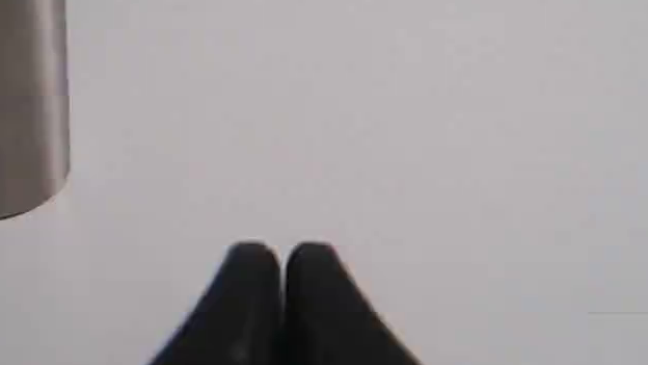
Estimate depth: pixel x=184, y=140. Answer in centimeters. 44.9 cm
What's the distance to pixel x=645, y=24 from the camera position? Answer in centimeters. 55.7 cm
Farther one, pixel x=33, y=151 or pixel x=222, y=30? Pixel x=222, y=30
Which is the more faraway one, pixel x=498, y=364 or pixel x=209, y=191? Pixel x=209, y=191
Is the separation between pixel x=30, y=269 and the camera under 20 cm? No
Pixel x=184, y=140 from pixel x=33, y=151, distance? Answer in centimeters. 8.1 cm
